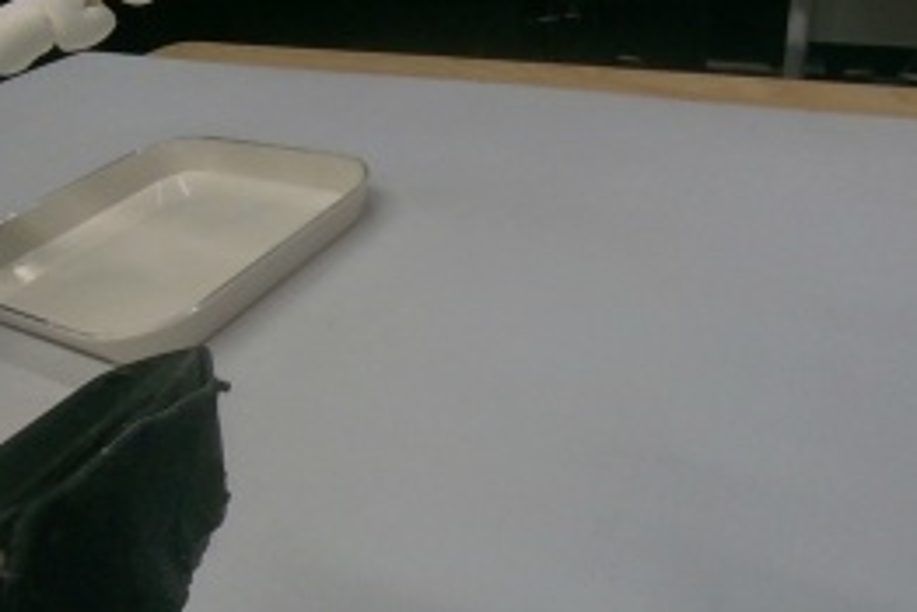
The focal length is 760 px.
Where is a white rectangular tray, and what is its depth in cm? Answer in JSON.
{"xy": [176, 222], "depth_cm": 36.5}
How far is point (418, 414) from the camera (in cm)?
24.2
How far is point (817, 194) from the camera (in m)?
0.325
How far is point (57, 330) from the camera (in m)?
0.274
